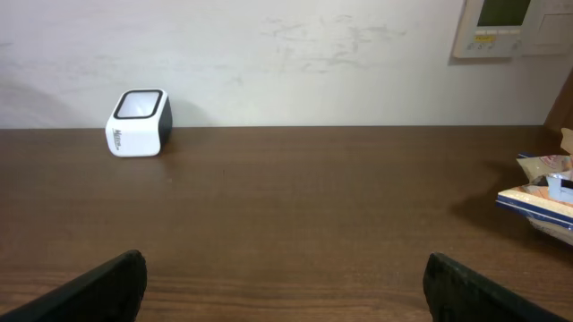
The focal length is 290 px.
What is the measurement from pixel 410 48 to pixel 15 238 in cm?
67.4

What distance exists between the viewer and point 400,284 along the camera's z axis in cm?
28.4

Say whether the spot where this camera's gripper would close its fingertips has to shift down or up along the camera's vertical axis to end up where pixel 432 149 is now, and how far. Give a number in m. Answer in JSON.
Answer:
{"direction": "up", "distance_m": 0.054}

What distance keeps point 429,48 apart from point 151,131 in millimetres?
532

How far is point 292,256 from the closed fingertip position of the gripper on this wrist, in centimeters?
23.3

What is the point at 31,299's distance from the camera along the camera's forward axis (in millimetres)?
275

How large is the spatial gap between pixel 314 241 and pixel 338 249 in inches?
1.13

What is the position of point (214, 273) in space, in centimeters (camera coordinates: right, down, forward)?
(-7.1, 11.6, 29.8)

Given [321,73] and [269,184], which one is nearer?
[269,184]

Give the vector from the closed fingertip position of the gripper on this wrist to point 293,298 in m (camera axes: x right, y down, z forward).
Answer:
(0.009, 0.095, 0.178)

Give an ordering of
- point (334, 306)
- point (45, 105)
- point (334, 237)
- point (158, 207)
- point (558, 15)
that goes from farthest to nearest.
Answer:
point (45, 105), point (558, 15), point (158, 207), point (334, 237), point (334, 306)

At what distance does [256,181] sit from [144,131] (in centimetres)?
21.5

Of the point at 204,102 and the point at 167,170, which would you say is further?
the point at 204,102

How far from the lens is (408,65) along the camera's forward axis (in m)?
0.568

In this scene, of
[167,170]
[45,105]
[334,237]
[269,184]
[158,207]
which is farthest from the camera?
[45,105]

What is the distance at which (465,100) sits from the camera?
601 mm

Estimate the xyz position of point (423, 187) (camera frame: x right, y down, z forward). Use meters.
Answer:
(0.207, 0.040, 0.427)

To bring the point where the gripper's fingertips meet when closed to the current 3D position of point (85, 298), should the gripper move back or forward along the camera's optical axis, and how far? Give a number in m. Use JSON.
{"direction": "back", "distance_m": 0.028}

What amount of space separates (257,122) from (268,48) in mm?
155

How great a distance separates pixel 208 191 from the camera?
42.2 centimetres

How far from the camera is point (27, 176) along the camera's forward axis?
46.5 centimetres

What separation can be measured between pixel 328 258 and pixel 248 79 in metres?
0.399

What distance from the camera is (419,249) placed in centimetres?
32.3

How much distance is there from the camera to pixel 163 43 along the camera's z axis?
549 millimetres

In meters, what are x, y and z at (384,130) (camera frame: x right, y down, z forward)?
(0.212, -0.064, 0.611)

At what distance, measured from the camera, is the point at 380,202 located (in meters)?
0.398

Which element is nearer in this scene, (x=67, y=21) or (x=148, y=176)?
(x=148, y=176)
